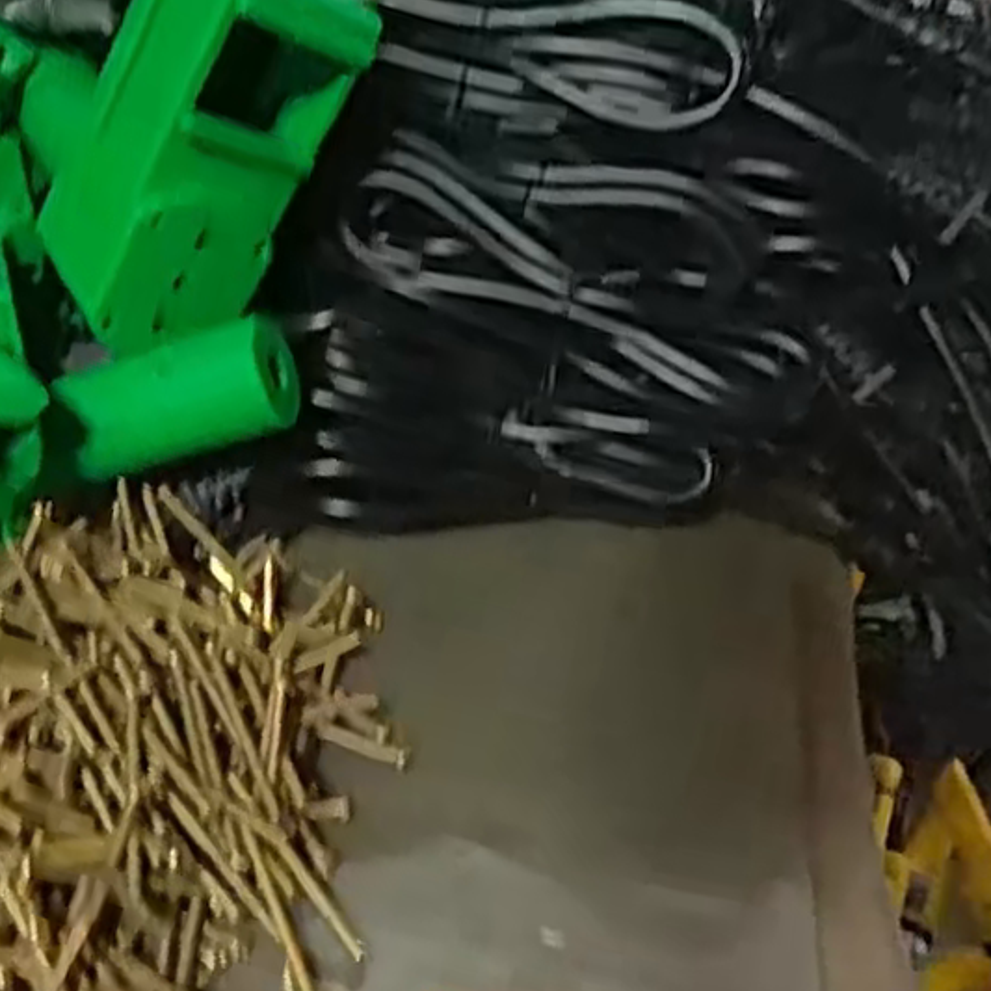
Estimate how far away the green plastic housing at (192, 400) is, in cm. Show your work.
Opposite edges: (55, 446), (298, 373)
Real size ≈ 7.4 cm
Apparent size = √((298 − 55)² + (446 − 373)²) = 254 px
Focal length ≈ 1280 px
Distance from the camera = focal length × real size ÷ apparent size = 1280 × 7.4 ÷ 254 = 37.3 cm
